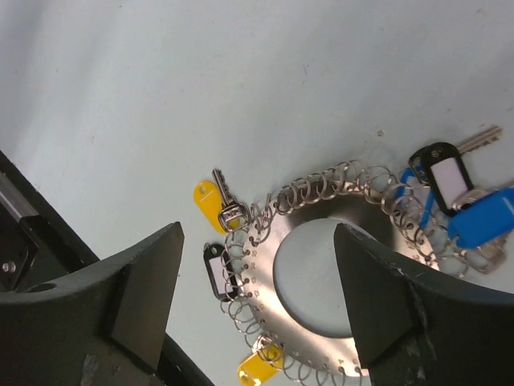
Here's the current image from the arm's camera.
To narrow the gap between the blue key at (487,219) and the yellow tag at (254,371) by nudging only the yellow tag at (254,371), which side of the yellow tag at (254,371) do you touch, left or right, in the camera's view?
Left.
As a diptych made by cutting this image in two, which panel shows the blue key at (487,219), left or right?
Right.
If the yellow-tagged key at (206,196) had been mistakenly moved to exactly where the blue tag at (423,193) is, which way would it need to go back in the image, left or right?
Left.
Answer false or true: the yellow-tagged key at (206,196) is to the left of the blue tag at (423,193).
True.
With y pointing up, when moving the mouse from the blue tag at (423,193) to the yellow tag at (254,371), is the vertical offset positive or negative?
Negative.
